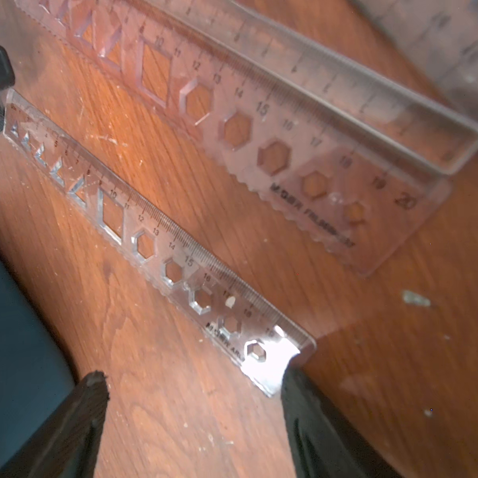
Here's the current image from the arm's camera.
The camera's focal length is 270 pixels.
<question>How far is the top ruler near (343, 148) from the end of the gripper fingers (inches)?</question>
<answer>3.4</answer>
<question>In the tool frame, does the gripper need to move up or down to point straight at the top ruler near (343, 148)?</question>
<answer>up</answer>
